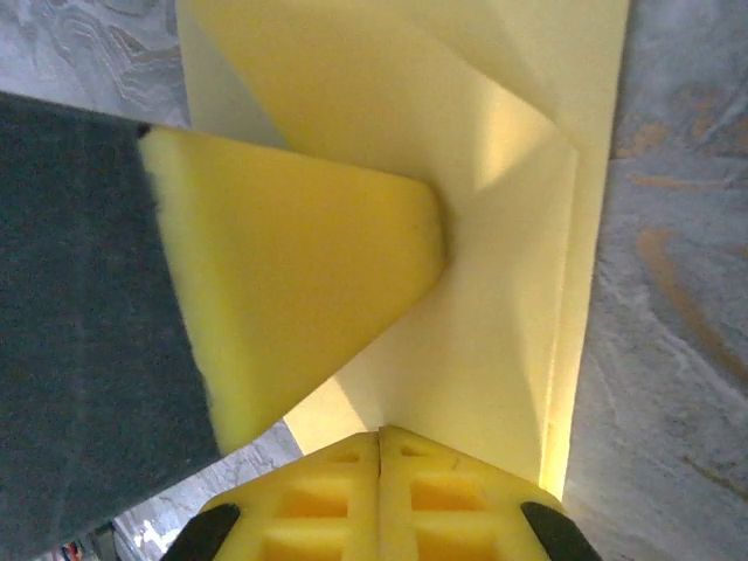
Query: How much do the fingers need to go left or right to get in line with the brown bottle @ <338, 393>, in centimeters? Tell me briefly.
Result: This image doesn't seem to have a brown bottle in it.
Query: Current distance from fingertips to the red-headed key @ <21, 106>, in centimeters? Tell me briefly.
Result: I can't spot any red-headed key.
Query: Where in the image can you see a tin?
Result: I can't tell, because I don't see any tin.
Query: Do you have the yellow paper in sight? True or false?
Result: true
